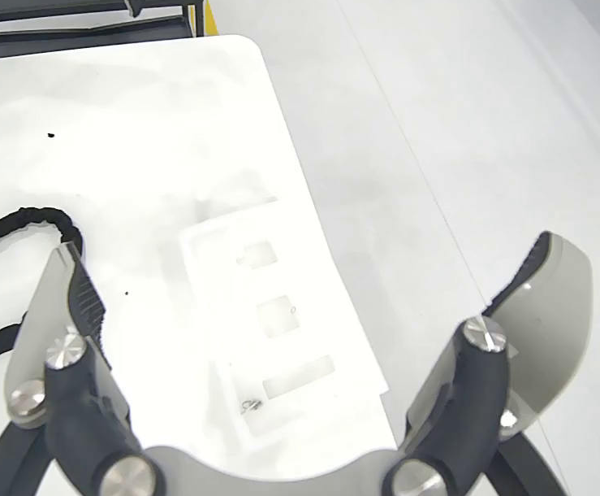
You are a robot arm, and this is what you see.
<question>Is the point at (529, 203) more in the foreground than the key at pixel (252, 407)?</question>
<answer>no</answer>
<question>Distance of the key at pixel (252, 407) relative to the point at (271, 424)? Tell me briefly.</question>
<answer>They're about 3 cm apart.</answer>
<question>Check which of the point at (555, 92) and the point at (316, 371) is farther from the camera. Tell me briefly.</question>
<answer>Farther: the point at (555, 92)</answer>
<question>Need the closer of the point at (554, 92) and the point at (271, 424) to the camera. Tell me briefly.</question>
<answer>The point at (271, 424), I think.</answer>
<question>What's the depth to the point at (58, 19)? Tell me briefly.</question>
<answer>Looks like 132 cm.</answer>
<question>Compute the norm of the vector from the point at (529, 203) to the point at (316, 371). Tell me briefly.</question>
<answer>Roughly 133 cm in a straight line.</answer>
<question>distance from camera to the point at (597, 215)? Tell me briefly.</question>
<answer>I'd say 151 cm.</answer>
